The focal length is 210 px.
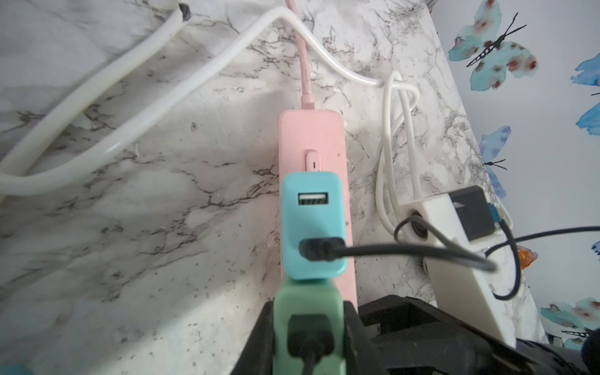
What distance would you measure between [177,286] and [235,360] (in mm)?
54

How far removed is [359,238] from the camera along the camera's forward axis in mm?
196

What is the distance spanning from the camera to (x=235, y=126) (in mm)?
148

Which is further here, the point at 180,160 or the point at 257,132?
the point at 257,132

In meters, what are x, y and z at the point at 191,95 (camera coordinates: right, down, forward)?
(-0.072, -0.057, 0.135)

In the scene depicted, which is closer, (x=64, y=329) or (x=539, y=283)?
(x=64, y=329)

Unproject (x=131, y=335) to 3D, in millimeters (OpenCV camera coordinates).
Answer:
(-84, 66, 103)

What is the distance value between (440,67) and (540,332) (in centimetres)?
51.4

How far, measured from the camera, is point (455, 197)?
0.418 feet

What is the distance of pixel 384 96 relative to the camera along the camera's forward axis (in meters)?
0.222

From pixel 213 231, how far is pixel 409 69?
0.335 meters

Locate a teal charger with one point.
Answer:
(312,224)

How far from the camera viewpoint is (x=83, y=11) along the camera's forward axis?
0.114 metres

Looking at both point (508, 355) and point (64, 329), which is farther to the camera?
point (508, 355)

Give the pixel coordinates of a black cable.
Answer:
(308,343)

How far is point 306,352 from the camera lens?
0.213ft

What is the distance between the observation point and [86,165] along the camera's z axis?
0.103m

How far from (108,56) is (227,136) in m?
0.071

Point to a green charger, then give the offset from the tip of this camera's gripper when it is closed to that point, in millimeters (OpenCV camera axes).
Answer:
[305, 292], offset (1, -18, -23)

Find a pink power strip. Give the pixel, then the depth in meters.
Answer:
(312, 136), 0.120 meters

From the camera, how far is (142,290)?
4.23 inches
